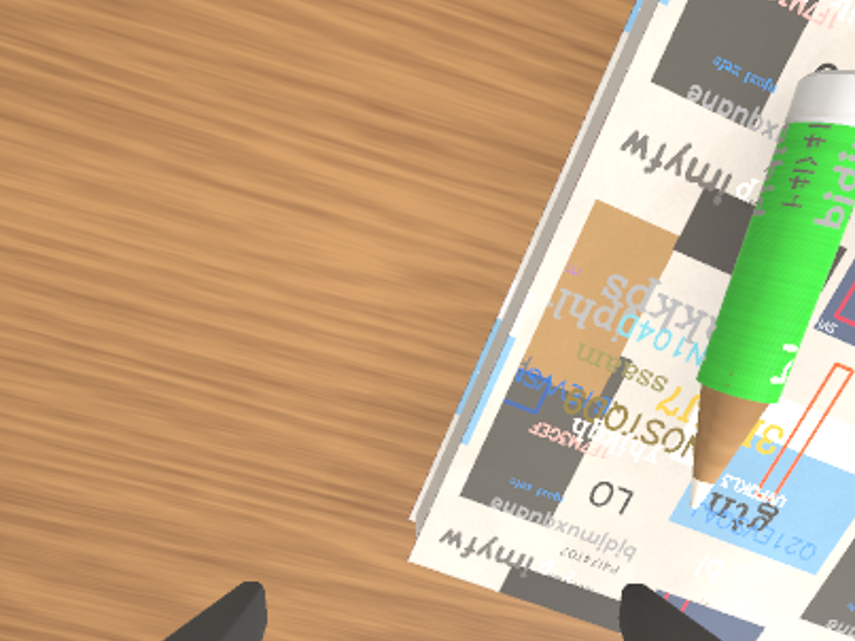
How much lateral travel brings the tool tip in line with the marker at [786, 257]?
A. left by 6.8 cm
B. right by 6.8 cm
B. right by 6.8 cm
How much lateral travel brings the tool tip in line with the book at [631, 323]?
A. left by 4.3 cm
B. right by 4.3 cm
B. right by 4.3 cm
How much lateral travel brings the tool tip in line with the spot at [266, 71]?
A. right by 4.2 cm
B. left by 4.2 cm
B. left by 4.2 cm
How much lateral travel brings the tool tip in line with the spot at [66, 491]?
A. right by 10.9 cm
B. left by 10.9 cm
B. left by 10.9 cm
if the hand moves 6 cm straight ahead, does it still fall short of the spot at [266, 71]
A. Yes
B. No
B. No
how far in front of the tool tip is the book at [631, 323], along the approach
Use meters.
0.008 m.
